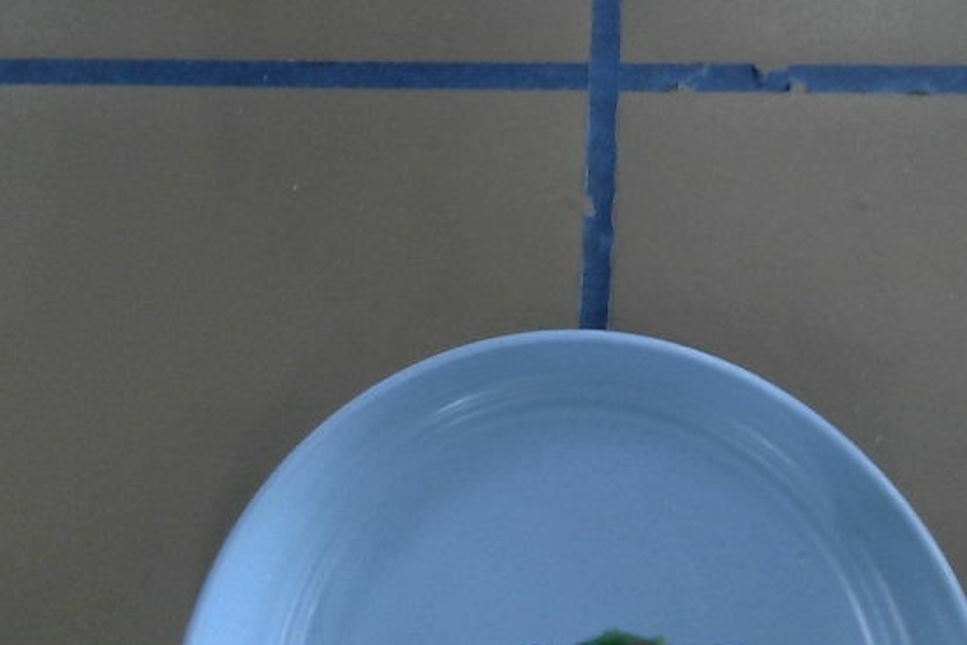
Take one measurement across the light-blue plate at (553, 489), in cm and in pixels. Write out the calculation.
True span ≈ 16.9 cm
Edges: (249, 506), (907, 506)
Span in the image = 907 - 249 = 658 px
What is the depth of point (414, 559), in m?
0.232
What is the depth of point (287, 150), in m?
0.267
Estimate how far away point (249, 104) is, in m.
0.272
